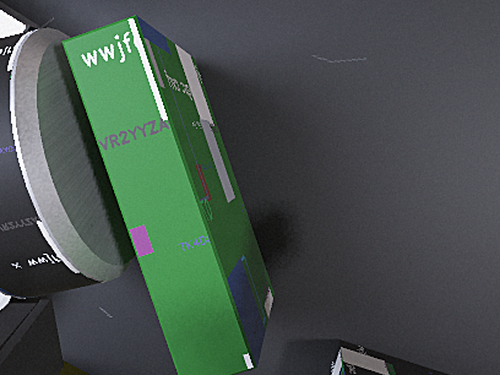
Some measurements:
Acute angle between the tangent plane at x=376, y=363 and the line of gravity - 0 degrees
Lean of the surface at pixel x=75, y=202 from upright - 0 degrees
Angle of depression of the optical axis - 82 degrees
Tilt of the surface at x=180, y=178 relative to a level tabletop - 1 degree
